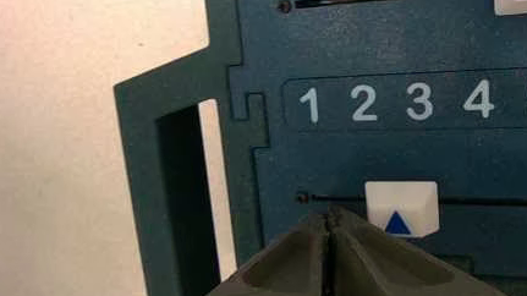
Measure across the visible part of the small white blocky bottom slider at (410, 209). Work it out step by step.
True size ≈ 1.9 cm
Opposite edges: (367, 209), (438, 209)
Apparent size = 438 - 367 = 71 px
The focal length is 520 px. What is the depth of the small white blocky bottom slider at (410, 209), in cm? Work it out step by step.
Depth = focal length * true size / apparent size = 520 * 1.9 / 71 = 13.9 cm
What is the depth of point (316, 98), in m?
0.145
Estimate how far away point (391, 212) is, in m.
0.143
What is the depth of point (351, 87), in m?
0.141
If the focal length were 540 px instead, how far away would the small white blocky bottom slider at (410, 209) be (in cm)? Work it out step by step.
Depth = focal length * true size / apparent size = 540 * 1.9 / 71 = 14.5 cm
